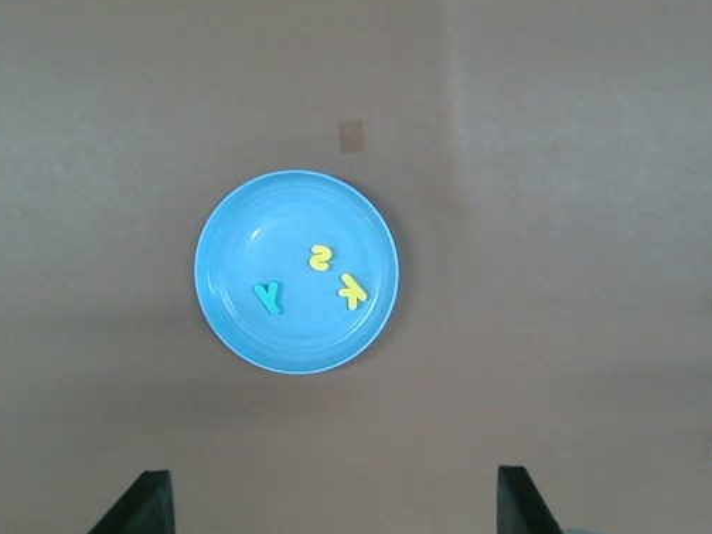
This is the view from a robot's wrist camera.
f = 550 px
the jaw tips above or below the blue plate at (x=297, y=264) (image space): below
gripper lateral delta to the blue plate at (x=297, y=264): 6 cm to the left
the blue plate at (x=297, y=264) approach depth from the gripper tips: 39 cm
